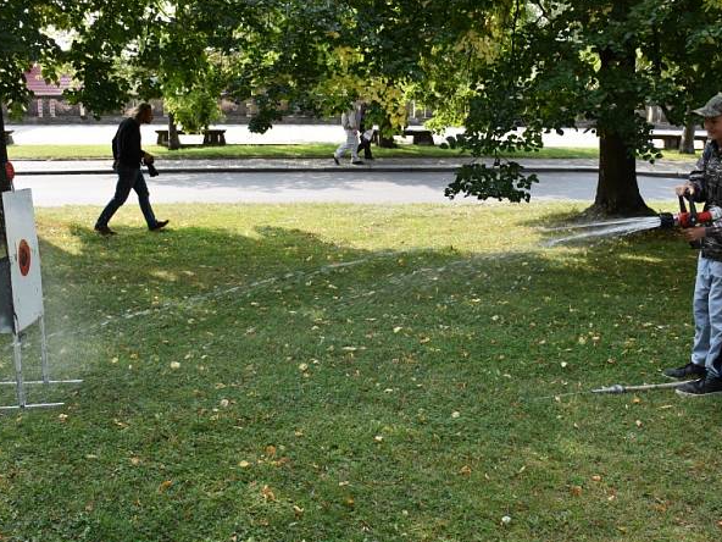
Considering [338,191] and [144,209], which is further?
[338,191]

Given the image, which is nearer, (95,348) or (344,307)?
(95,348)

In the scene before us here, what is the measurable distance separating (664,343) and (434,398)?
2415 mm

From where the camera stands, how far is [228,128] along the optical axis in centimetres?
3954

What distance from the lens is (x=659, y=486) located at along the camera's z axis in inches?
191

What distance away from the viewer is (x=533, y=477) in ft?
16.3

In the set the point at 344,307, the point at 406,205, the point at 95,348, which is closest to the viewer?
the point at 95,348

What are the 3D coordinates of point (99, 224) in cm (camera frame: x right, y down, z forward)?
(-377, -68, 1263)

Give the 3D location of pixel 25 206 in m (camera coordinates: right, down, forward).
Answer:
(-2.22, -0.42, 5.81)

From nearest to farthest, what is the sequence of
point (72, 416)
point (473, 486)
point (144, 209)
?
point (473, 486) < point (72, 416) < point (144, 209)

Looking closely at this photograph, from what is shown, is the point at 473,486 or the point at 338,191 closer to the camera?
the point at 473,486

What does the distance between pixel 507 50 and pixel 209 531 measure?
7.14 metres

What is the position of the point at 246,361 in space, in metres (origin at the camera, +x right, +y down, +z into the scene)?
(-0.90, 0.72, 6.94)

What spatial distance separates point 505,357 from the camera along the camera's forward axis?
23.1 feet

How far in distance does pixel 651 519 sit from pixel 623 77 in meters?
5.61

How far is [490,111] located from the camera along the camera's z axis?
9001 millimetres

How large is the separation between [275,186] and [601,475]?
1585cm

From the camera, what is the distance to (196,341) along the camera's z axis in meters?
7.51

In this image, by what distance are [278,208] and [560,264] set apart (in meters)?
6.50

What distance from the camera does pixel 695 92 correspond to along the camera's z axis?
8.95m

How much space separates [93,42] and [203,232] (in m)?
3.43

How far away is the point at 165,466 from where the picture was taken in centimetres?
507

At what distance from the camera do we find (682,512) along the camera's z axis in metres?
4.58
